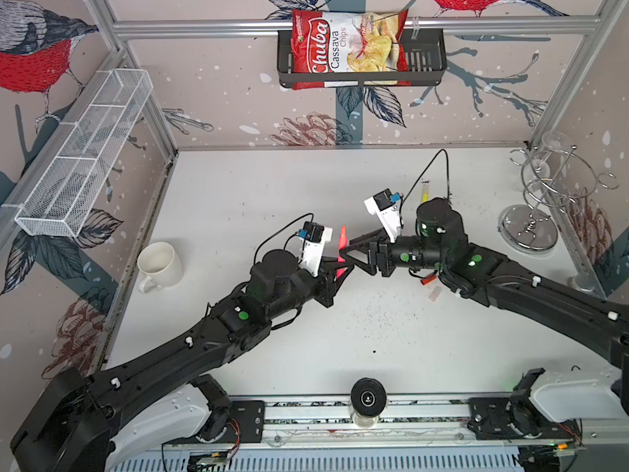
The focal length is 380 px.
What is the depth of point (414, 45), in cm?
94.7
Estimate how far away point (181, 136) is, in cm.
124.2
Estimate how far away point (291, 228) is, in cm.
56.2
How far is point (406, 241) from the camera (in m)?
0.68
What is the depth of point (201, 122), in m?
1.20
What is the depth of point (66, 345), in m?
0.80
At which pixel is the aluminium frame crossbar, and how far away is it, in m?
(121, 27), 0.937 m
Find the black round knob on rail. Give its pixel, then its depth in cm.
(368, 396), 67.2 cm
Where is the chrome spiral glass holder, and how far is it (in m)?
(559, 179), 1.141 m
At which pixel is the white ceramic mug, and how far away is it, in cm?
(160, 265), 88.6 cm
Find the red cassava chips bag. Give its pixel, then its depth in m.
(323, 41), 0.891 m
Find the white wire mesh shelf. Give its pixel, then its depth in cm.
(62, 197), 71.7 cm
